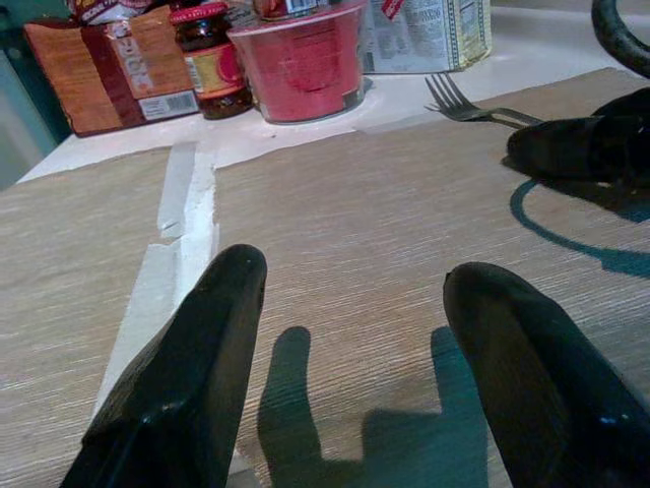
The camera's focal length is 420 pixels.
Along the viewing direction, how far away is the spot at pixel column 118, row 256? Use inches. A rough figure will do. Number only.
9
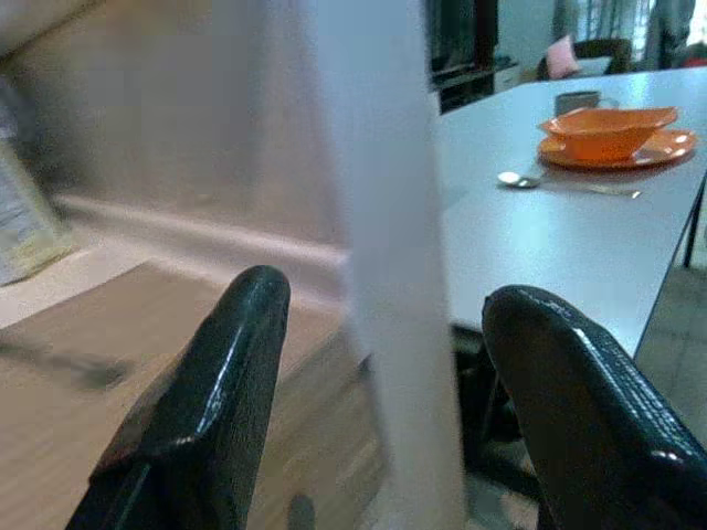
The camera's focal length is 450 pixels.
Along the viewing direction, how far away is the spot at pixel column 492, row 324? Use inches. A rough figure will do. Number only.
4
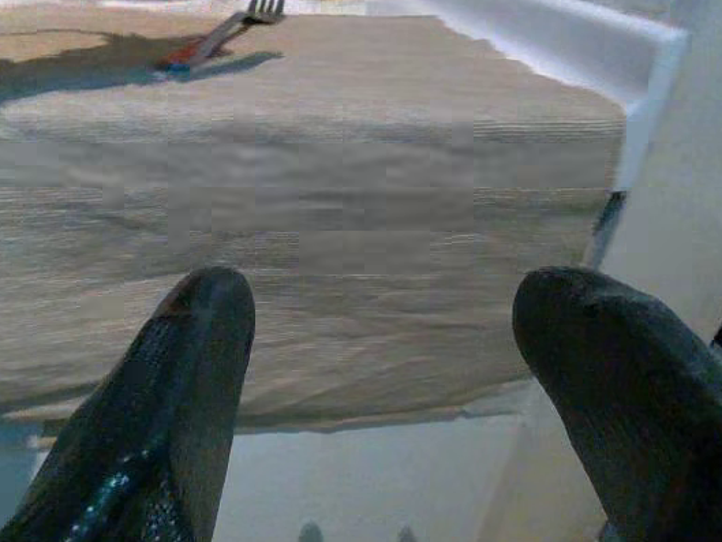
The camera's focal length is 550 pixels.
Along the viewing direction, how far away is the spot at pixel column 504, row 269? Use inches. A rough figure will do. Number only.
11
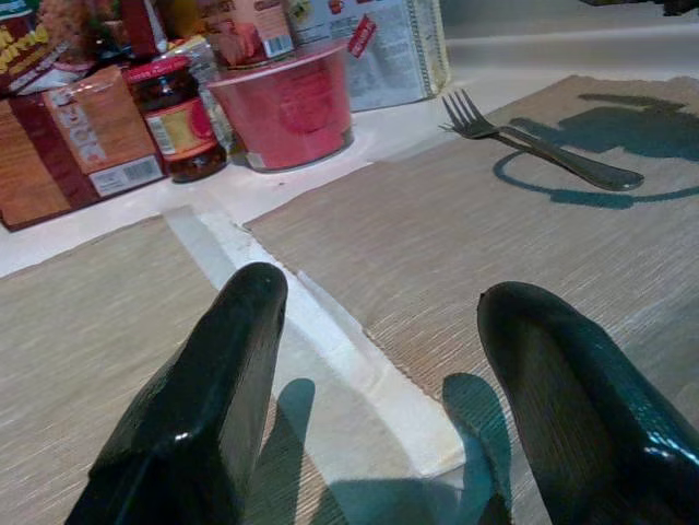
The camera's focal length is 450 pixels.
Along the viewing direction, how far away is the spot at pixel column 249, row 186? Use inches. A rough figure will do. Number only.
15
